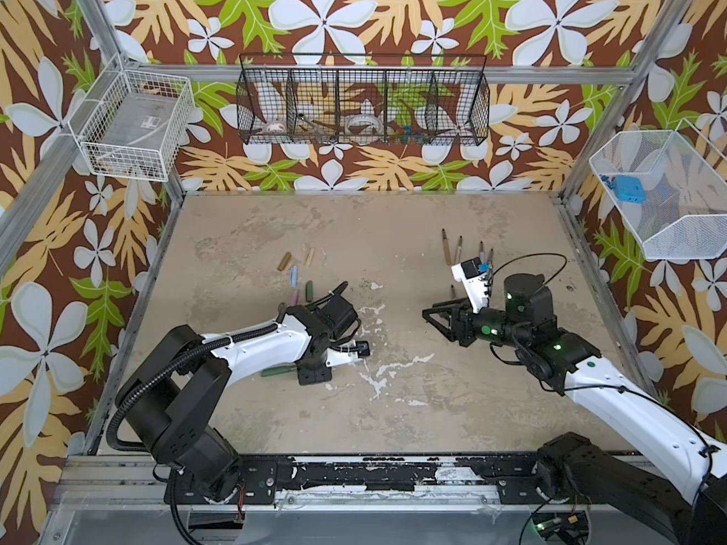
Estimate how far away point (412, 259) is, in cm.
107.6
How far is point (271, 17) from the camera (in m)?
0.862
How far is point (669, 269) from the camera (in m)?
0.865
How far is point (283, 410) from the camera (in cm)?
84.4
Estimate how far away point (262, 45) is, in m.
0.911
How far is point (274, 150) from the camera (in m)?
1.149
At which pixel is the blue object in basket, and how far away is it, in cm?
(627, 188), 87.1 cm
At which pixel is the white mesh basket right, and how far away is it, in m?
(672, 191), 0.848 m
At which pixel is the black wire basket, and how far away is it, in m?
(363, 100), 1.008 m
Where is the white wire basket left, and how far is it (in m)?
(136, 123), 0.873 m
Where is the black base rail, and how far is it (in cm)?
(293, 478), 76.3 cm
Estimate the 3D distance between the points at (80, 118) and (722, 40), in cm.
121.0
